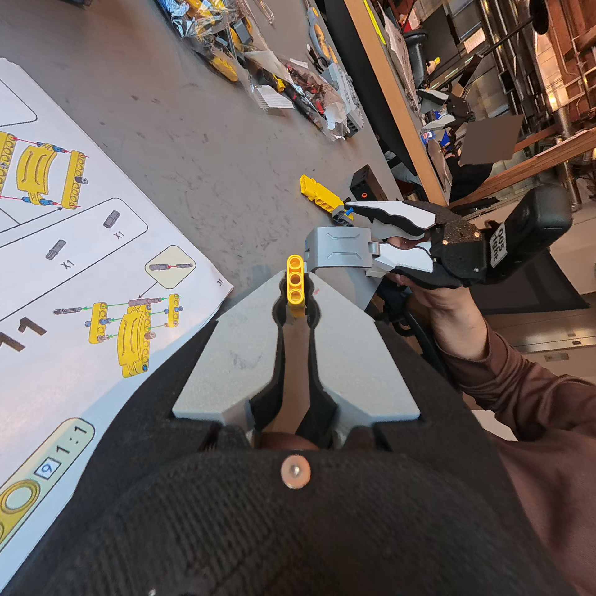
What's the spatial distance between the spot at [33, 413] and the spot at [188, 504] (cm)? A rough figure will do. 7 centimetres.
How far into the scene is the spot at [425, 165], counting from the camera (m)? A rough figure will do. 0.59 metres.
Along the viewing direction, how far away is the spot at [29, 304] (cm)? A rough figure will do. 8 centimetres.
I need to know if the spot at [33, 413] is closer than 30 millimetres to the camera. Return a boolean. False
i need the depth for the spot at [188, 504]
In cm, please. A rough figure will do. 5 centimetres.
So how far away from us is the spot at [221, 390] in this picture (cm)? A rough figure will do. 7 centimetres.
